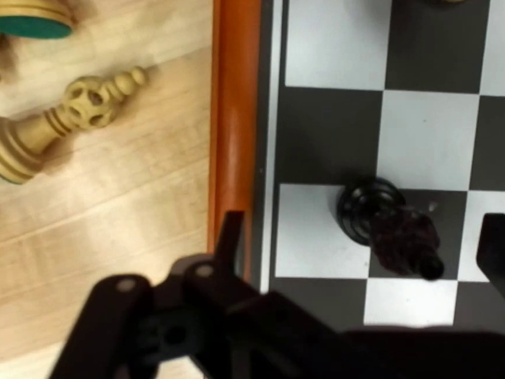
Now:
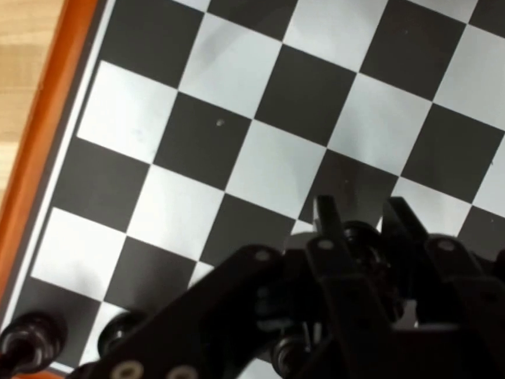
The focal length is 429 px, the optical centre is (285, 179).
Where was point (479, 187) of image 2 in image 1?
out of view
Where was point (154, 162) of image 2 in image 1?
[369, 274]
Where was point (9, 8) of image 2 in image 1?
[139, 155]
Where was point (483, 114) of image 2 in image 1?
out of view
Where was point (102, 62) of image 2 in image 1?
[281, 185]
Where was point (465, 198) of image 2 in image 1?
out of view
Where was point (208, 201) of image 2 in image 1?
[441, 296]
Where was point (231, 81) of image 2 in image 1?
[432, 157]
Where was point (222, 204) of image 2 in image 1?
[457, 294]
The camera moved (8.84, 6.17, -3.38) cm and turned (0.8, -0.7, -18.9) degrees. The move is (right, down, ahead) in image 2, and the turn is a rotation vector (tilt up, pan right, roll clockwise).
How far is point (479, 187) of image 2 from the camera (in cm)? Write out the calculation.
In image 1: out of view, so can't triangulate
Estimated depth ≈ 21.5 cm
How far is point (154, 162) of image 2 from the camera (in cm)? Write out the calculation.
In image 1: (369, 274)
Lens distortion: small
Corrected for the turn = (369, 274) rotated by (-0.8, 0.7, 18.9) degrees = (338, 303)
Parallax in x = 338 - 154 = 184 px
Pixels from centre = 338 - 285 = 53 px
Depth = (focal length * move right - pixels from centre * move ahead) / parallax = (429 * 8.84 - 53 * (-3.38)) / 184 = (3792.36 - (-179.14)) / 184 = 3971.5 / 184 = 21.6 cm
